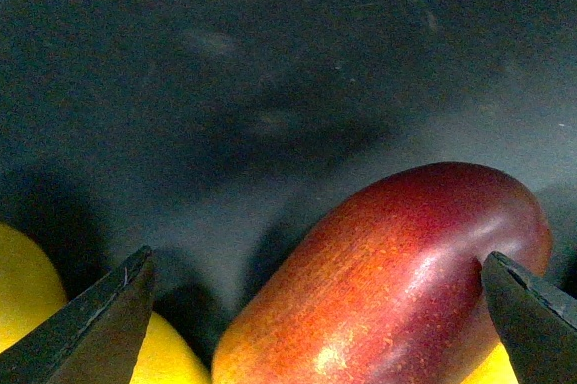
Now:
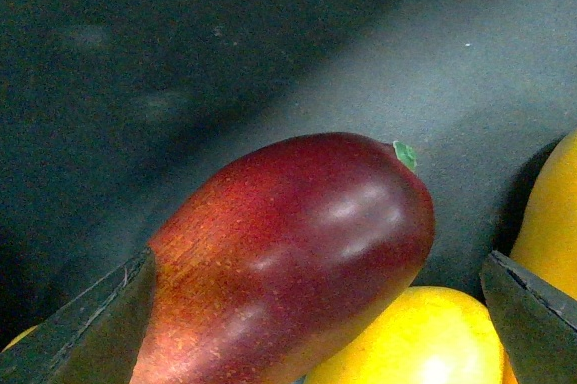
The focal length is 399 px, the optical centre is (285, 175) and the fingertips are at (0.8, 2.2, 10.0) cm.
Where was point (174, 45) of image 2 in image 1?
[296, 69]
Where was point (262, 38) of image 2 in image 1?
[379, 79]
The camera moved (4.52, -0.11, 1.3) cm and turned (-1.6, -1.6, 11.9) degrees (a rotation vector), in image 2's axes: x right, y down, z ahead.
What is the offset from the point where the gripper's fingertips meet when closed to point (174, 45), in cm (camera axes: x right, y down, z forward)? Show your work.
Match in image 1: (296, 69)
Lens distortion: small
With the camera's turn undone = (296, 69) rotated by (1.6, 1.6, -11.9) degrees = (284, 56)
Parallax in x = 284 - 174 = 110 px
Pixels from centre = 284 - 285 = -1 px
Depth = (focal length × move right - pixels from centre × move ahead) / parallax = (399 × 4.52 - (-1) × 1.3) / 110 = (1803.48 - (-1.3)) / 110 = 1804.78 / 110 = 16.4 cm
Right of the camera = (x - centre x) × depth / focal length = (174 - 285) × 16.4 / 399 = -4.6 cm
Down from the camera = (y - centre y) × depth / focal length = (45 - 175) × 16.4 / 399 = -5.3 cm
From the fingertips = (right, down, depth) - fingertips = (-4.6, -5.3, 16.4) - (0.8, 2.2, 10.0) = (-5.4, -7.5, 6.4) cm
Between the fingers? no
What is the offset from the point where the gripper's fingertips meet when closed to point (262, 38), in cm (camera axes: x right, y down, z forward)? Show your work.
Match in image 1: (379, 79)
Lens distortion: small
With the camera's turn undone = (379, 79) rotated by (1.6, 1.6, -11.9) degrees = (368, 48)
Parallax in x = 368 - 262 = 106 px
Pixels from centre = 368 - 285 = 83 px
Depth = (focal length × move right - pixels from centre × move ahead) / parallax = (399 × 4.52 - 83 × 1.3) / 106 = (1803.48 - 107.9) / 106 = 1695.58 / 106 = 16.0 cm
Right of the camera = (x - centre x) × depth / focal length = (262 - 285) × 16.0 / 399 = -0.9 cm
Down from the camera = (y - centre y) × depth / focal length = (38 - 175) × 16.0 / 399 = -5.5 cm
From the fingertips = (right, down, depth) - fingertips = (-0.9, -5.5, 16.0) - (0.8, 2.2, 10.0) = (-1.7, -7.7, 6.0) cm
Between the fingers? no
